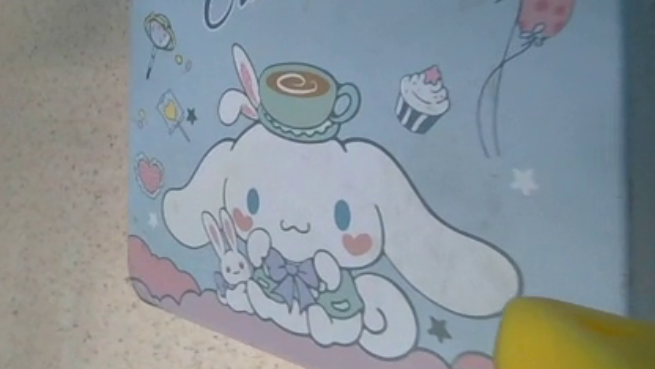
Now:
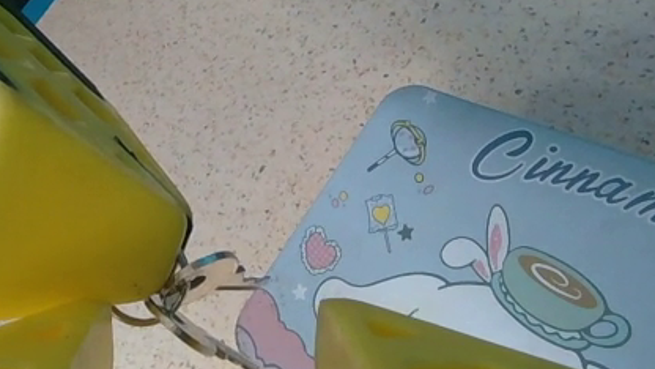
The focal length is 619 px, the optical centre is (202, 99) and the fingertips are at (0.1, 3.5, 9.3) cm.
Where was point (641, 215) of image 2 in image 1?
out of view
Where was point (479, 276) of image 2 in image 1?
[250, 119]
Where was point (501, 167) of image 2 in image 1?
[223, 7]
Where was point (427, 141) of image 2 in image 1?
[170, 21]
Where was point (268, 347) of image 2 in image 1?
[156, 283]
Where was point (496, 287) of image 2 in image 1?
[263, 120]
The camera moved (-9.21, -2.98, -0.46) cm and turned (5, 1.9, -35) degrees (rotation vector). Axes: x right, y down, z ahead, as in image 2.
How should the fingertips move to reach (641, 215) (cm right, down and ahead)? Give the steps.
Match in image 1: out of view, so can't triangulate
Depth ≈ 18.0 cm
Right of the camera ≈ 13.0 cm
Down from the camera ≈ 3.4 cm
From the fingertips = (right, down, depth) − fingertips = (13.0, 3.4, 18.0) − (0.1, 3.5, 9.3) = (12.9, -0.1, 8.7) cm
Is that point where the fingertips would close? no
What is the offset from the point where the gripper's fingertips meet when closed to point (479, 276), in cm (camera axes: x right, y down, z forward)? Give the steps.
Match in image 1: (250, 119)
Lens distortion: small
With the camera's turn undone = (250, 119) rotated by (-5, -1.9, 35) degrees = (195, 188)
Parallax in x = 195 − 479 = -284 px
Pixels from centre = 195 − 202 = -7 px
Depth = (focal length × move right − pixels from centre × move ahead) / parallax = (619 × (-9.21) − (-7) × (-0.46)) / (-284) = (-5700.99 − 3.22) / (-284) = -5704.21 / (-284) = 20.1 cm
Right of the camera = (x − centre x) × depth / focal length = (479 − 202) × 20.1 / 619 = 9.0 cm
Down from the camera = (y − centre y) × depth / focal length = (276 − 99) × 20.1 / 619 = 5.7 cm
From the fingertips = (right, down, depth) − fingertips = (9.0, 5.7, 20.1) − (0.1, 3.5, 9.3) = (8.9, 2.2, 10.8) cm
Is that point where the fingertips would close? no
